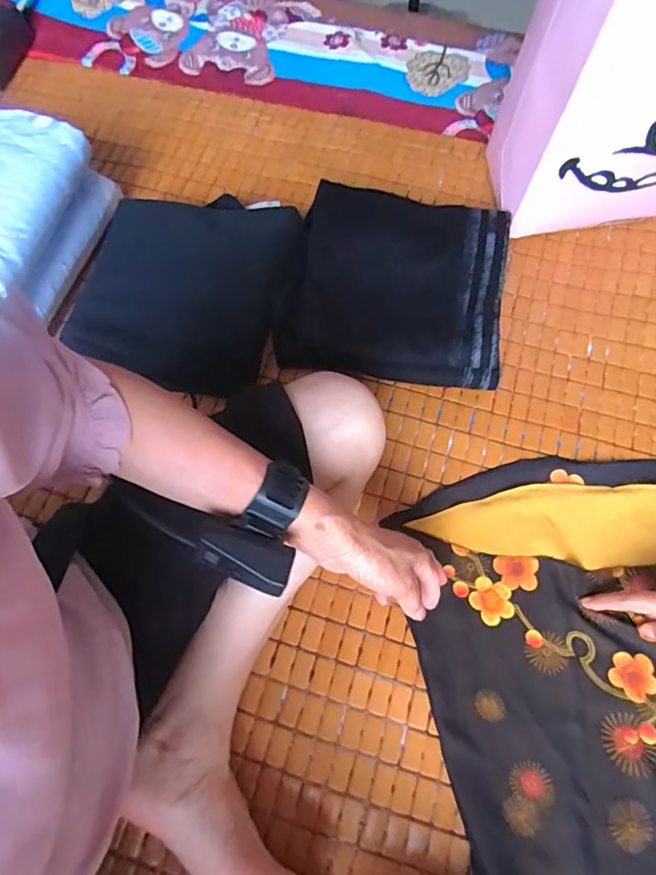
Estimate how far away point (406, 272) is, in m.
0.57
